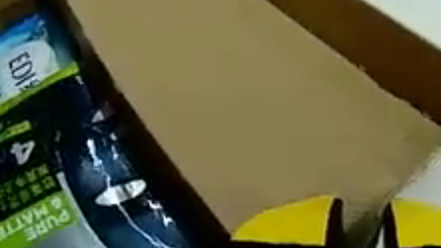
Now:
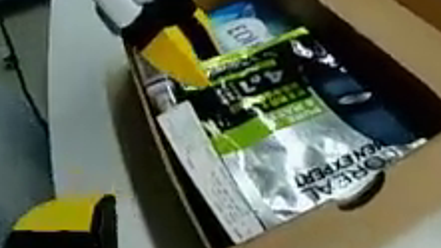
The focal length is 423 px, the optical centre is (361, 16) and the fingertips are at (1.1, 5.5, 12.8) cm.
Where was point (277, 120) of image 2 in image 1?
[14, 234]
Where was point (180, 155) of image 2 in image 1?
out of view
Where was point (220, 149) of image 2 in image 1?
out of view
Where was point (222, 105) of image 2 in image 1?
out of view
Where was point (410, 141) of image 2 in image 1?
out of view
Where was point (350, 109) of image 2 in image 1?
[110, 214]
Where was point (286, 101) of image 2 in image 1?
[27, 199]
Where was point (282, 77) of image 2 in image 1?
[31, 153]
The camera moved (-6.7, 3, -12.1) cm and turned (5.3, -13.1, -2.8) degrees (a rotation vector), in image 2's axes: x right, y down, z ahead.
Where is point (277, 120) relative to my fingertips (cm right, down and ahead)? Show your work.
Same point in image 1: (14, 234)
Lens distortion: too large to triangulate
Depth by eye ~ 25.6 cm
Right of the camera ~ -5.3 cm
Down from the camera ~ 6.5 cm
From the fingertips = (right, down, depth) - fingertips = (-5.3, 6.5, 25.6) - (1.1, 5.5, 12.8) = (-6.4, 1.0, 12.8) cm
Would closing now pinch that exact spot? no
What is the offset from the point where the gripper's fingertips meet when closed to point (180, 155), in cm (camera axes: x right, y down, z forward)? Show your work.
Same point in image 1: out of view, so can't triangulate
Depth by eye ~ 22.5 cm
Right of the camera ~ -10.8 cm
Down from the camera ~ 8.2 cm
From the fingertips = (right, down, depth) - fingertips = (-10.8, 8.2, 22.5) - (1.1, 5.5, 12.8) = (-11.9, 2.7, 9.7) cm
Would closing now pinch that exact spot? no
